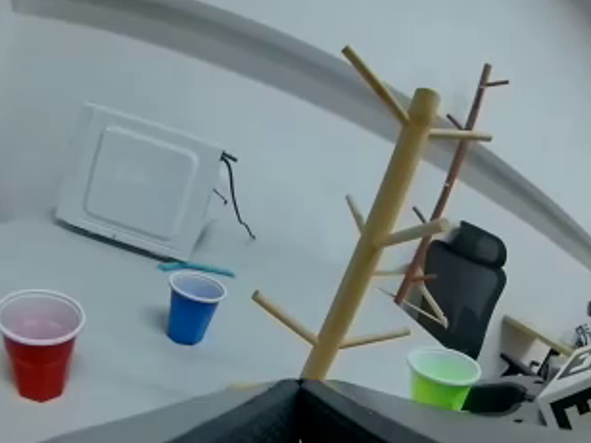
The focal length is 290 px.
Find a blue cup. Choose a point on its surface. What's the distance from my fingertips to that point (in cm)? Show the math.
Where the fingertips would meet: at (315, 370), depth: about 11.0 cm
Blue cup: at (190, 309), depth: about 33.2 cm
Ahead = object depth - fingertip depth = 33.2 - 11.0 = 22.2 cm
Right of the fingertips: about -13.3 cm
Down from the fingertips: about 3.4 cm
Total distance = sqrt(ahead^2 + right^2 + down^2) = sqrt(22.2^2 + (-13.3)^2 + 3.4^2) = 26.1 cm
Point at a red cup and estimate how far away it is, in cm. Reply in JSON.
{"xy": [39, 342], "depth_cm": 16.1}
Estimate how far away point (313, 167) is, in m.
1.162
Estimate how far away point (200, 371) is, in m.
0.313
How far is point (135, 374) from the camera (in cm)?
26.4
